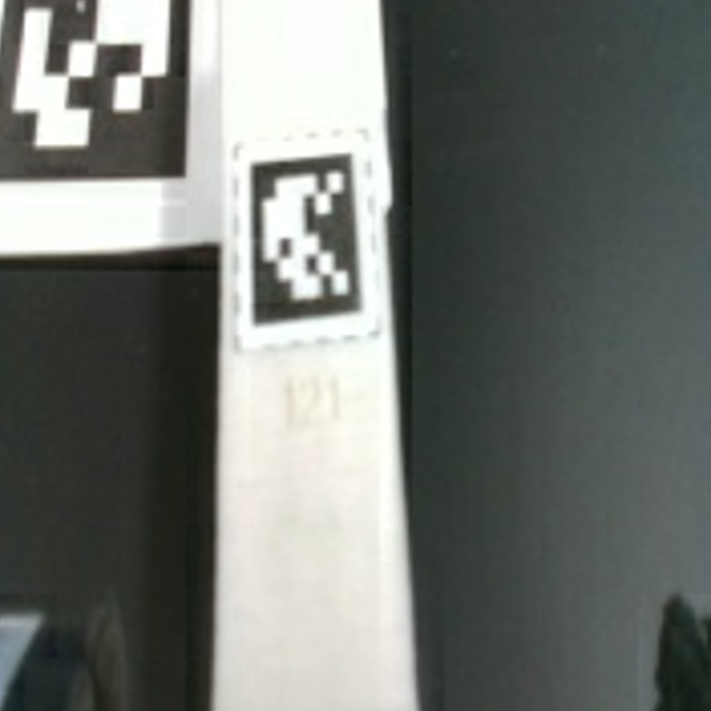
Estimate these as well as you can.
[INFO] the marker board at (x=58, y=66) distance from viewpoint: 6 inches
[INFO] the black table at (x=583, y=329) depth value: 6 inches
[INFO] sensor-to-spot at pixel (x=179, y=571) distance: 5 inches
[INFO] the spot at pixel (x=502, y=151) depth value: 6 inches
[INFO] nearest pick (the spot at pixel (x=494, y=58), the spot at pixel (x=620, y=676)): The spot at pixel (x=620, y=676)
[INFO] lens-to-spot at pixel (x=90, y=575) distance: 5 inches
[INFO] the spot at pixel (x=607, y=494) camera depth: 6 inches
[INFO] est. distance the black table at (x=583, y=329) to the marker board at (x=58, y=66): 5 inches
